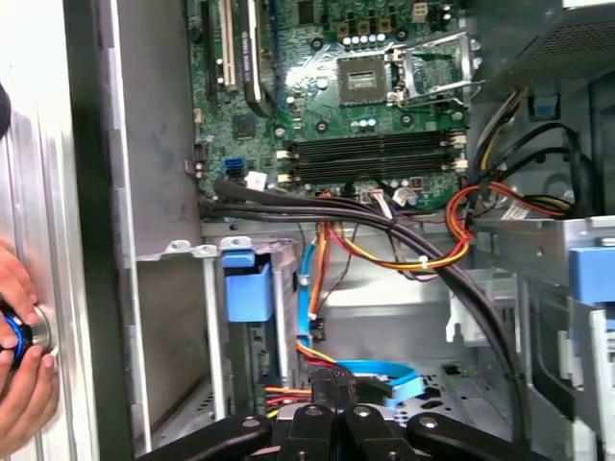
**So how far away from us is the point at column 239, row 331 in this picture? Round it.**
0.22 metres.

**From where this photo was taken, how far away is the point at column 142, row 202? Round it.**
0.27 metres.

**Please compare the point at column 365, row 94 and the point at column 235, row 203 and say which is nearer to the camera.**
The point at column 235, row 203.

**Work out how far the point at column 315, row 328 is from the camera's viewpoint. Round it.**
0.32 metres.

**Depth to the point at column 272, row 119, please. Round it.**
0.35 metres.

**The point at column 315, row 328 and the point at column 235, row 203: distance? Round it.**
0.12 metres.

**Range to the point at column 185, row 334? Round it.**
0.32 metres.

